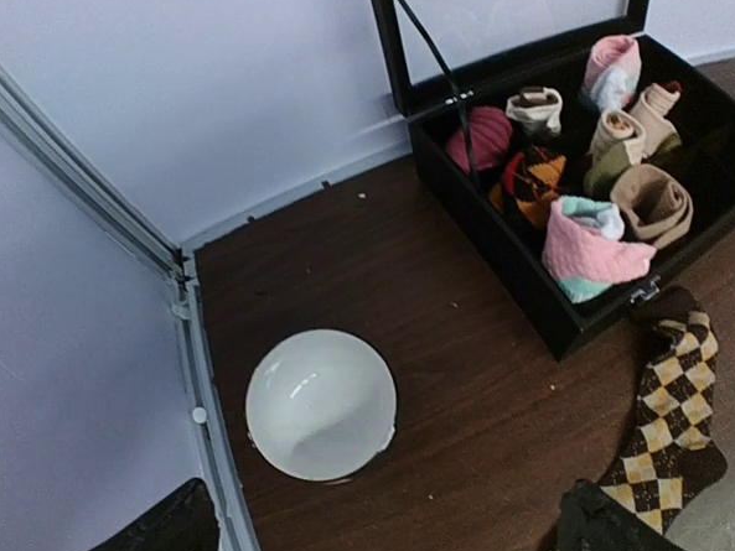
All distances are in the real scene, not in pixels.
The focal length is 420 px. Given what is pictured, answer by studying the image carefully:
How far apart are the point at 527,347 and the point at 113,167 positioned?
0.428m

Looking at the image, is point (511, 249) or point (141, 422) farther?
point (141, 422)

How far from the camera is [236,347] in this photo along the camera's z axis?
0.388 meters

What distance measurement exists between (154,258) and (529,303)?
0.411 m

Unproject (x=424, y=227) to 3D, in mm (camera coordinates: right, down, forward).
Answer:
(56, -47, 405)

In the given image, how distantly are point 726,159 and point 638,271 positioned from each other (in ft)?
0.827

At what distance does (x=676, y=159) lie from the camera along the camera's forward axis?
32.7 cm

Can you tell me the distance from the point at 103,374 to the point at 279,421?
6.35 inches

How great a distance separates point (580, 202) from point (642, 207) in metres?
0.073

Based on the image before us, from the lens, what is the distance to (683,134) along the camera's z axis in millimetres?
339

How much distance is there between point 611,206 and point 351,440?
10.25 inches

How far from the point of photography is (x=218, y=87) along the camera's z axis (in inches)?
13.53

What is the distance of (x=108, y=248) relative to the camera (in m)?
0.388

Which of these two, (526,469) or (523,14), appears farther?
(523,14)

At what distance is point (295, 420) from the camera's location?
322 millimetres

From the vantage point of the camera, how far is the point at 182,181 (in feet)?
1.352

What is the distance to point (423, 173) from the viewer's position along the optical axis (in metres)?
0.416

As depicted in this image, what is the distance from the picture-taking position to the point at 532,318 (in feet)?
1.068

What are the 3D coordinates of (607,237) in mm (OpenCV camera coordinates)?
(164, -28, 252)

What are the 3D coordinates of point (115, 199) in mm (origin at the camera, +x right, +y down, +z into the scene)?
(-270, -83, 390)

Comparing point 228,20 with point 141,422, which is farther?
point 141,422

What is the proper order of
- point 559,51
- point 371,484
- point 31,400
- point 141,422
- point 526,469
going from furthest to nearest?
1. point 559,51
2. point 141,422
3. point 371,484
4. point 526,469
5. point 31,400

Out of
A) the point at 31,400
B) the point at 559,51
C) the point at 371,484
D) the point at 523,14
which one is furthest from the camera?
the point at 559,51
